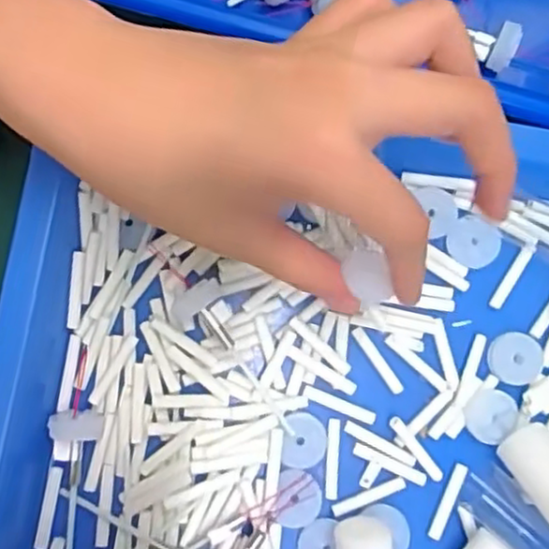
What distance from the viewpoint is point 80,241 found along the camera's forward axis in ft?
0.883

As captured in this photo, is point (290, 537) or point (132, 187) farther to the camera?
point (290, 537)

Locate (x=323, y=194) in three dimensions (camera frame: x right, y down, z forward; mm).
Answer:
(14, -23, 194)

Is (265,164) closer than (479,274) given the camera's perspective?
Yes

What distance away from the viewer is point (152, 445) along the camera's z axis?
272 millimetres

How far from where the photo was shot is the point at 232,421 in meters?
0.276

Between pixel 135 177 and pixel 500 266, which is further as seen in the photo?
pixel 500 266

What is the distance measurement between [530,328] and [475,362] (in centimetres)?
2.7

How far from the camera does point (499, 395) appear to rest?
28.2 centimetres

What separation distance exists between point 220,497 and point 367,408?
0.068 meters

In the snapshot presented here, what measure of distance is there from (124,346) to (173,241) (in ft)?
0.151

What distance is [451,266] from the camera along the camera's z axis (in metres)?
0.291

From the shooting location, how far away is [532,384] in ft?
0.936

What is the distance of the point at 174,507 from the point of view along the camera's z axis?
26.5 centimetres

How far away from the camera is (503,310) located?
291mm

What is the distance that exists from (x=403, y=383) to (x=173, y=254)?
0.350ft

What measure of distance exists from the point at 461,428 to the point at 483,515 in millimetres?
33

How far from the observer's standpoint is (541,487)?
26.8 centimetres

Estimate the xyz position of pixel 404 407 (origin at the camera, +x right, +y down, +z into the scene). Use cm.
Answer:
(5.2, 5.3, 28.3)

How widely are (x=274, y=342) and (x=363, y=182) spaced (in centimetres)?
10.3

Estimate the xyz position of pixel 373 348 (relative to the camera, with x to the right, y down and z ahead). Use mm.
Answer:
(40, 30, 285)
